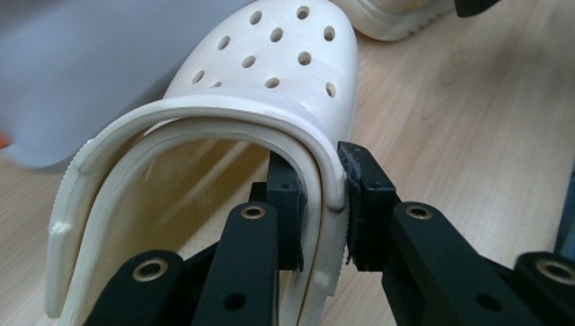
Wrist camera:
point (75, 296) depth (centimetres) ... 9.0
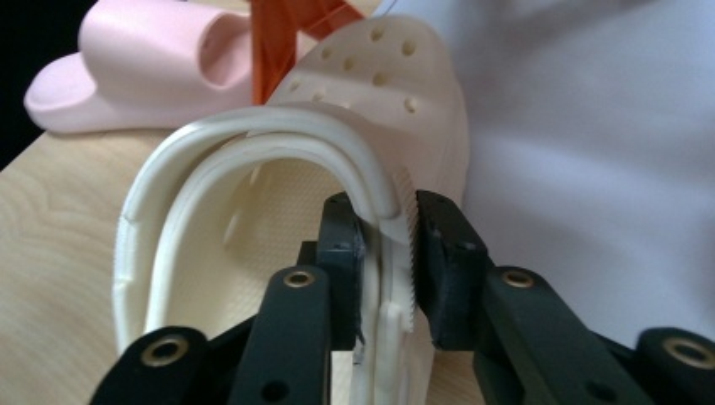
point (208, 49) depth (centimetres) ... 24.2
